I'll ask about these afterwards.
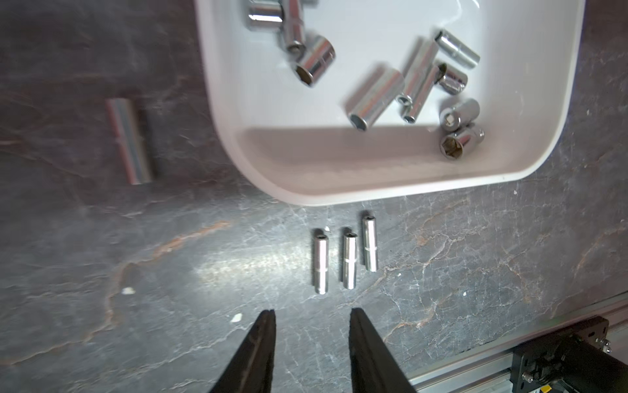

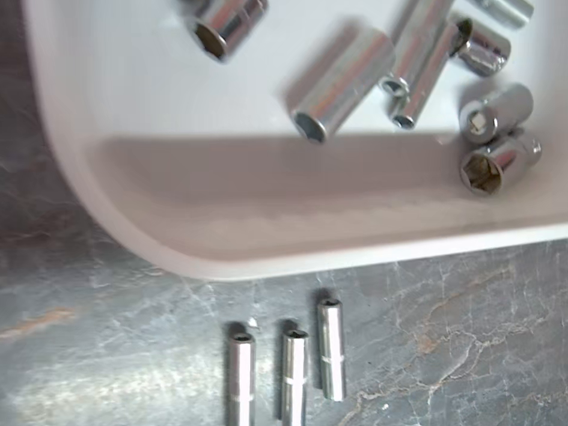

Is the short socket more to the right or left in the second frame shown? Right
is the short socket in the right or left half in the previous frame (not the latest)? Right
